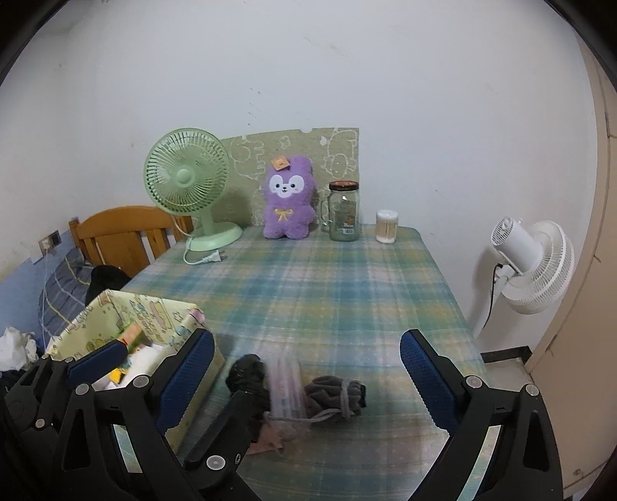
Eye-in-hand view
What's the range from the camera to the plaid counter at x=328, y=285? 429 mm
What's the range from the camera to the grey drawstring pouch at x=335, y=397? 205 mm
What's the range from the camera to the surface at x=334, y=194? 544 mm
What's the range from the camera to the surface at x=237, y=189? 686 mm
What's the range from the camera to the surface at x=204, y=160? 471 mm
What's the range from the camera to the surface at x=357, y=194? 537 mm
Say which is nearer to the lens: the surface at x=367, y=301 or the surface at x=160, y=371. the surface at x=160, y=371
